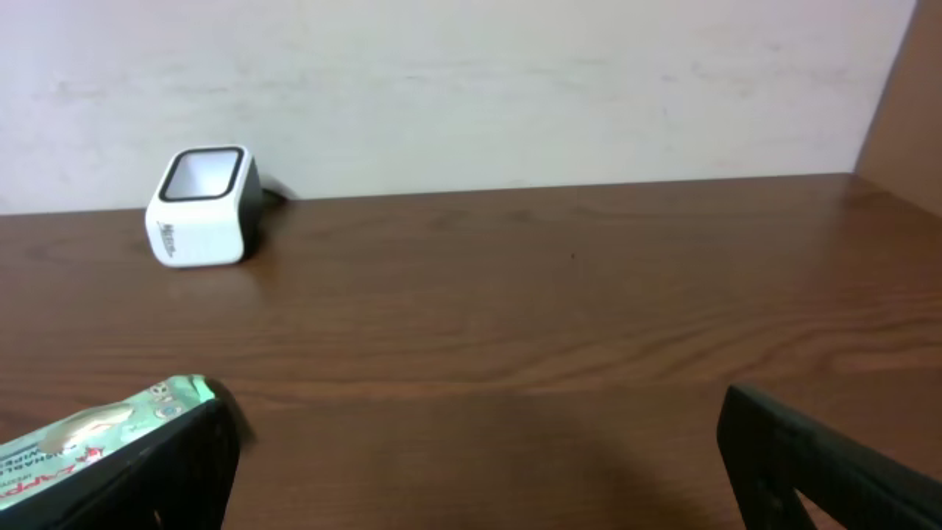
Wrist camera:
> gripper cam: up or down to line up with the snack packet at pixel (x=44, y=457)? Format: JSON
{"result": "down"}
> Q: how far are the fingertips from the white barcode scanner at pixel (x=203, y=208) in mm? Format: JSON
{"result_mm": 428}
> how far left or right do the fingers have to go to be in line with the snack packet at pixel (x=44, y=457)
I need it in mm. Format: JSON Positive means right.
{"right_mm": -221}
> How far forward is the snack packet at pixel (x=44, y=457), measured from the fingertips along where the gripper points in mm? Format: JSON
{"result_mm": 109}
